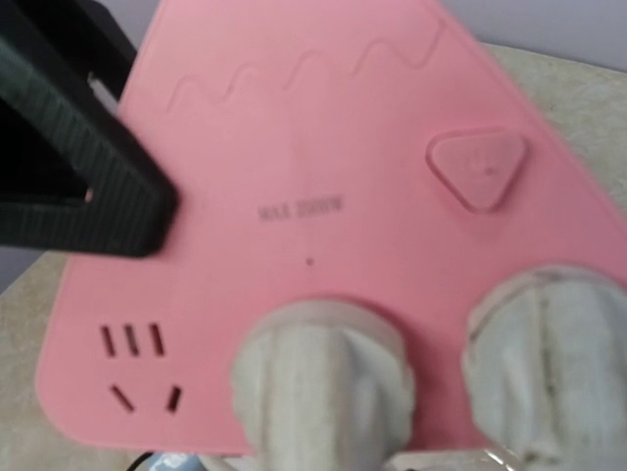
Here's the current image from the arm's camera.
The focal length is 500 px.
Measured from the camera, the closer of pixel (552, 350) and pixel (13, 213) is pixel (552, 350).
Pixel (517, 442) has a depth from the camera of 6.8 centimeters.
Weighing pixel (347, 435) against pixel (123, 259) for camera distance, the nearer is pixel (347, 435).
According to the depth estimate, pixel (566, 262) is 8.1 centimeters from the camera.
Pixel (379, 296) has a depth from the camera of 8.9 centimeters.
